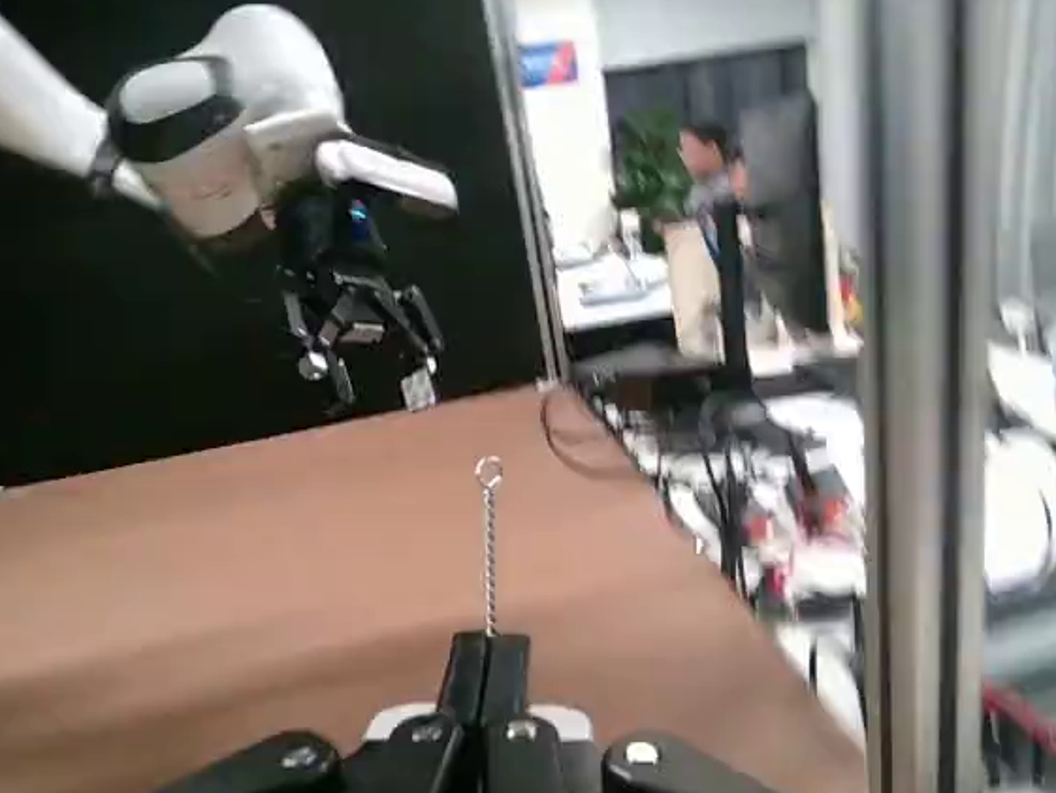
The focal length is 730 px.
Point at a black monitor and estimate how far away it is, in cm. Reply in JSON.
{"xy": [785, 268], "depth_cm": 111.3}
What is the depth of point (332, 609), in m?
0.780
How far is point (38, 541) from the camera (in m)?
1.105
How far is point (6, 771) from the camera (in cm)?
61.0
